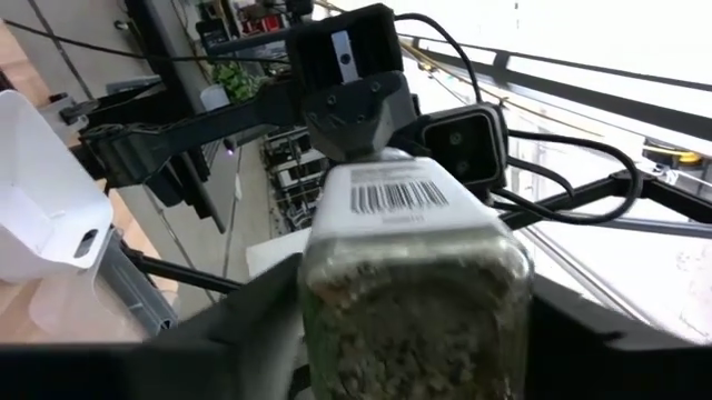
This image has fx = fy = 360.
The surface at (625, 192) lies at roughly 77.3 cm from the camera.
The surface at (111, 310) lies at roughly 56.6 cm from the camera.
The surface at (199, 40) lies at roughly 107.9 cm from the camera.
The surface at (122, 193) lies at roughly 218.1 cm from the camera.
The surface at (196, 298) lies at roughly 264.0 cm from the camera.
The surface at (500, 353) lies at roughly 6.9 cm from the camera.
